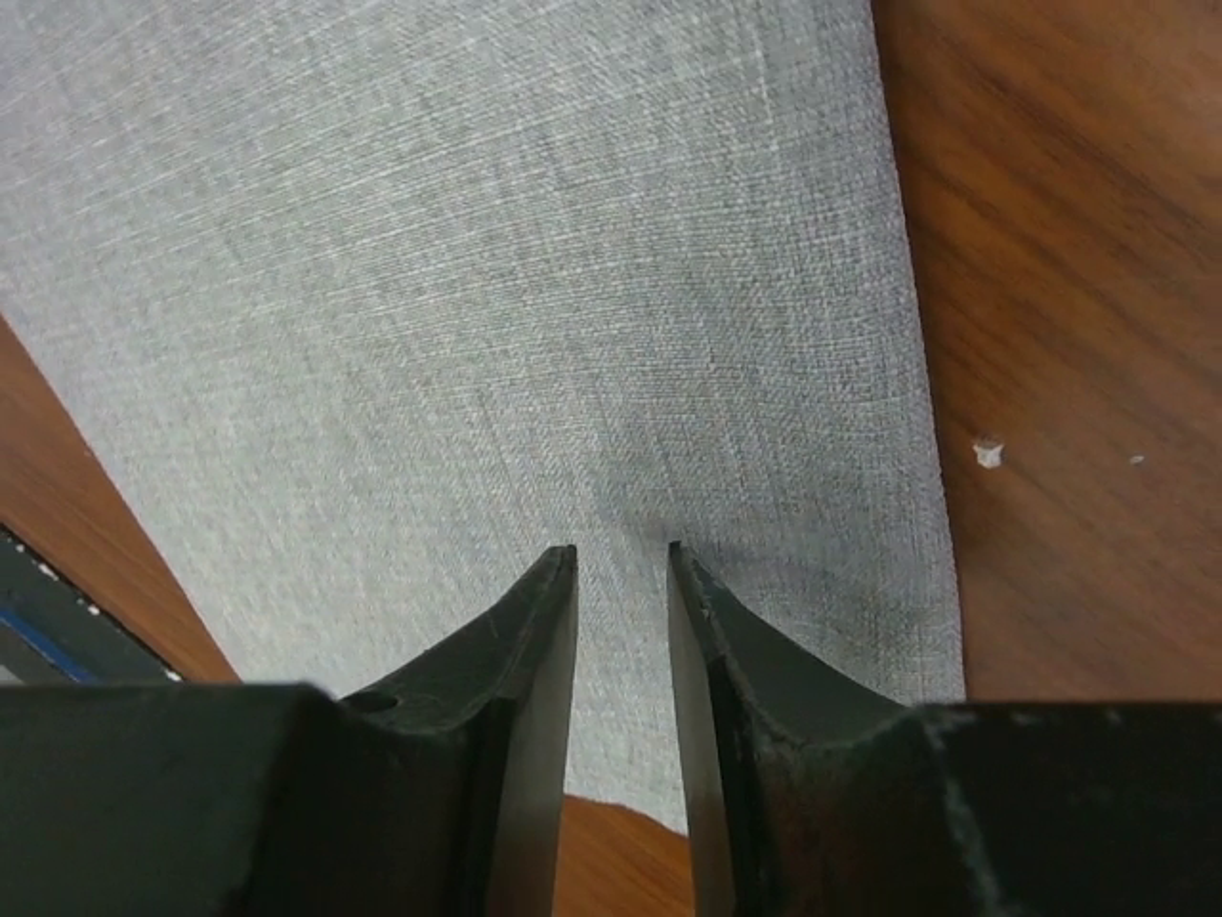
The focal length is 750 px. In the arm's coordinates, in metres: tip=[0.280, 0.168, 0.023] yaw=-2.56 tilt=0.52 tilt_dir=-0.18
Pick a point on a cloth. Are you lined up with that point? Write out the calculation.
Cloth: pixel (413, 295)
Spot straight below the gripper: (639, 531)
Gap right in the picture ≈ -0.050 m
Gap up in the picture ≈ 0.045 m
Picture right, in the arm's axes = (cos(yaw), sin(yaw)) = (cos(-2.56), sin(-2.56)) = (-0.836, -0.549)
Picture up, in the arm's axes = (-sin(yaw), cos(yaw)) = (0.549, -0.836)
Move = gap right × picture right + gap up × picture up = -0.050 × (-0.836, -0.549) + 0.045 × (0.549, -0.836) = (0.067, -0.010) m
Target = tip + move = (0.280, 0.168) + (0.067, -0.010) = (0.347, 0.158) m
Distance to move = √(0.067² + (-0.010)²) = 0.068 m
Lined up (within 0.02 m)? 0.068 ≥ 0.02, so no
